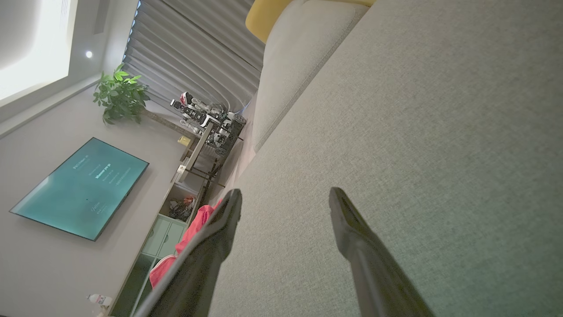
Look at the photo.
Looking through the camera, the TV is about 2.0 m away.
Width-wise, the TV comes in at 0.7 m.
